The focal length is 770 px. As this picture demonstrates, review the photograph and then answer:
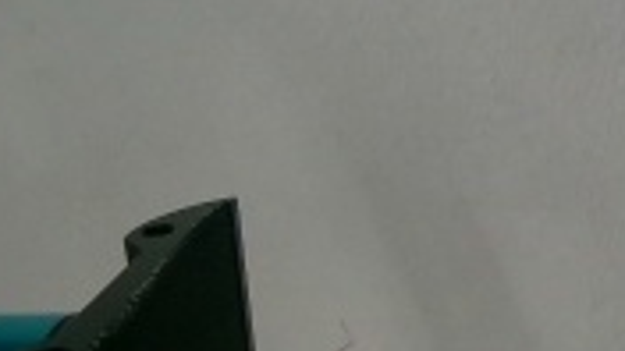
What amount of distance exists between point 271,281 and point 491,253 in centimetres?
5.6

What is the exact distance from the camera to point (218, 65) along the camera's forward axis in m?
0.194

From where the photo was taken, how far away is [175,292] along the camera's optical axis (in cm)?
8.6

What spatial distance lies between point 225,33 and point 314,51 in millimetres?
21

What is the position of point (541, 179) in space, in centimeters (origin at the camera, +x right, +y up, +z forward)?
(5.9, -0.1, 19.1)

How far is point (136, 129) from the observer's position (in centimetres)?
19.8

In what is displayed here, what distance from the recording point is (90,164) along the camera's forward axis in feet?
0.655

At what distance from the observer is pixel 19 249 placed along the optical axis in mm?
204

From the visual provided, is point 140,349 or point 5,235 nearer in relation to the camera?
point 140,349

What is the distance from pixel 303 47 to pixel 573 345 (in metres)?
0.104

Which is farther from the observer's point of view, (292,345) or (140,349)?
(292,345)

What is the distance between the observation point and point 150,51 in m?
0.195

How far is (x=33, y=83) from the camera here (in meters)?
0.198

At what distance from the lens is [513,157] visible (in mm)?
191

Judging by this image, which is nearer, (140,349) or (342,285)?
(140,349)

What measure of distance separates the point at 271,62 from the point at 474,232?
0.215ft

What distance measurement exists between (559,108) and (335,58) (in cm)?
5.7

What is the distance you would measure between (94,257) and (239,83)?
55 mm

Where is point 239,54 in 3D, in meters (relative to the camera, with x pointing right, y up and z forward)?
(-0.016, 0.029, 0.194)

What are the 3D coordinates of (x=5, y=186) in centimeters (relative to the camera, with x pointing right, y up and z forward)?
(-7.1, -0.3, 20.2)

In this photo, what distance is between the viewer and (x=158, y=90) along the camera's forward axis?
0.644ft
